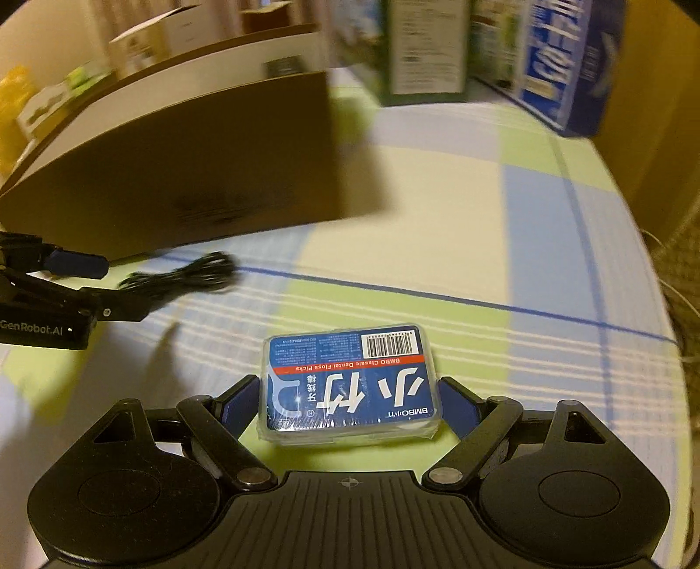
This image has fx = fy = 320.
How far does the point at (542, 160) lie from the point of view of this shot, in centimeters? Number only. 27.9
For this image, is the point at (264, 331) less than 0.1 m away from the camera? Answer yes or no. no
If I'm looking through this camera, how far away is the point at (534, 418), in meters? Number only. 0.080
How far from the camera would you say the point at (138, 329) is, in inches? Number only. 8.1
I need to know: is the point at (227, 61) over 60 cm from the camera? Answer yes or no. no
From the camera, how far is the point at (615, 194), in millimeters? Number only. 248
